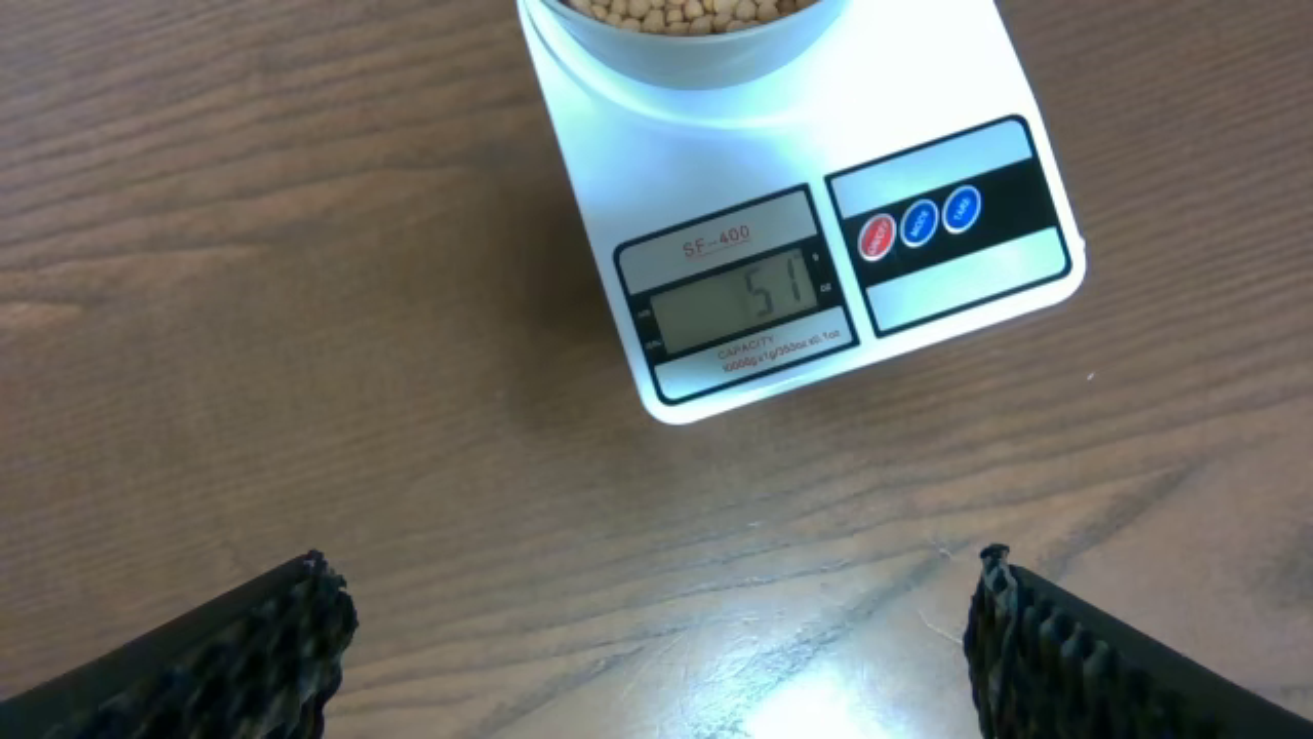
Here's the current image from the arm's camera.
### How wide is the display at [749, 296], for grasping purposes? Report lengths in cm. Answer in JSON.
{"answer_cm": 2.0}

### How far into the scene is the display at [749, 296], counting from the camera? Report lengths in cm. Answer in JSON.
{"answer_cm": 21.7}

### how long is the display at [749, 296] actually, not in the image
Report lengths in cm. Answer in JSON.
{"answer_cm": 5.1}

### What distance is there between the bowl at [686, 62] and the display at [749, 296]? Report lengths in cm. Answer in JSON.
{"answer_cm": 7.3}

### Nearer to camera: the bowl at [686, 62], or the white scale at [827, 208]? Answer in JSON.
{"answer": "bowl"}

